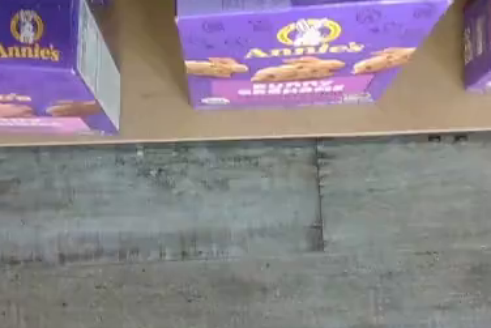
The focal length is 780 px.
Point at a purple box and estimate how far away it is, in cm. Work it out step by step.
Location: (299, 15)
Edge pixels: (178, 23), (447, 7)
Size in pixels = sqrt((447 - 178)^2 + (23 - 7)^2) = 269 px
True size: about 13.6 cm
Depth = focal length * true size / size in pixels = 780 * 13.6 / 269 = 39.4 cm
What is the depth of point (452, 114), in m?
0.59
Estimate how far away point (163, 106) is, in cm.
58.9
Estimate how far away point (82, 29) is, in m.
0.40
